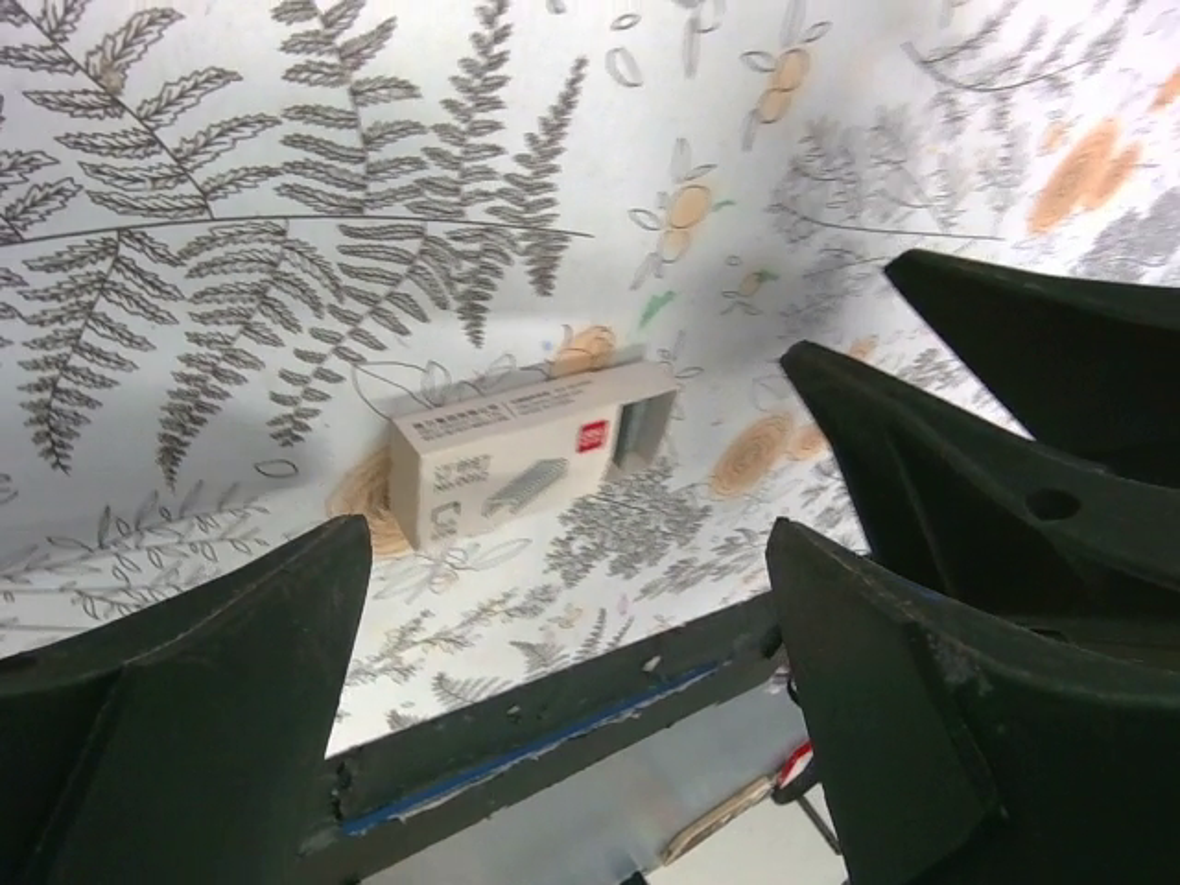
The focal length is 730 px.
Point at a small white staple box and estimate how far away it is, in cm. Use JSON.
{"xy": [482, 461], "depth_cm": 16.2}
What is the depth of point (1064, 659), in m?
0.078
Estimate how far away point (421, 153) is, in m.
0.125
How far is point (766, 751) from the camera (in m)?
0.749
